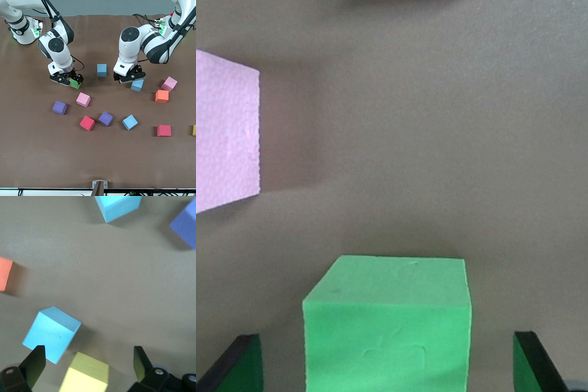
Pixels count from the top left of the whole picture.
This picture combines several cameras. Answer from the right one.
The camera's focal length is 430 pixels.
1. Measure the gap from the fingertips to the small matte green foam cube near (x=388, y=350).
roughly 1.0 centimeters
